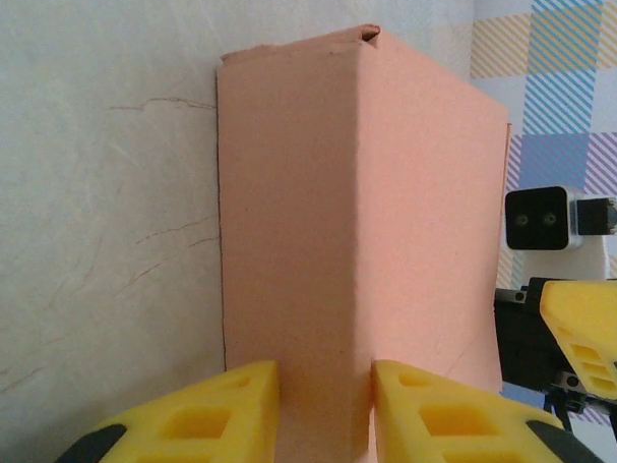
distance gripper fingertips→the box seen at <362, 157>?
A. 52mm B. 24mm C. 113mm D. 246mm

A. 52mm

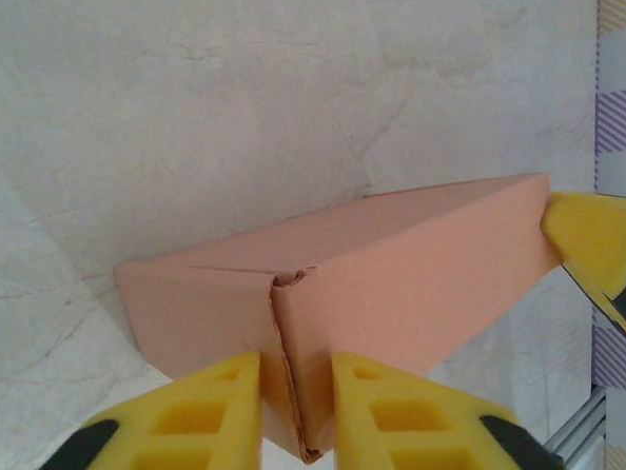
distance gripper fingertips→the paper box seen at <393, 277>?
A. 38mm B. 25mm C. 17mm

A. 38mm

